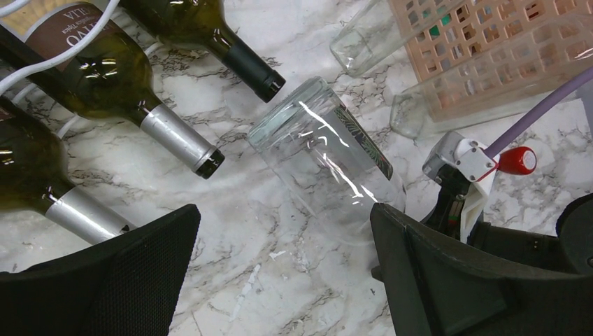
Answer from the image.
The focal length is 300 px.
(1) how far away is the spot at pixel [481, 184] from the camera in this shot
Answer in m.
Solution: 0.224 m
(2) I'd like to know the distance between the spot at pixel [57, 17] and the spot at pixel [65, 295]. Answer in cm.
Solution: 21.7 cm
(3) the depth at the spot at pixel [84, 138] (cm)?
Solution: 26.8 cm
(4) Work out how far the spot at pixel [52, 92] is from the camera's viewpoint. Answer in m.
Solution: 0.216 m
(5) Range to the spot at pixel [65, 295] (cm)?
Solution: 6.4 cm
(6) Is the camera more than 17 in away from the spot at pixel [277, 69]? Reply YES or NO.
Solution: NO
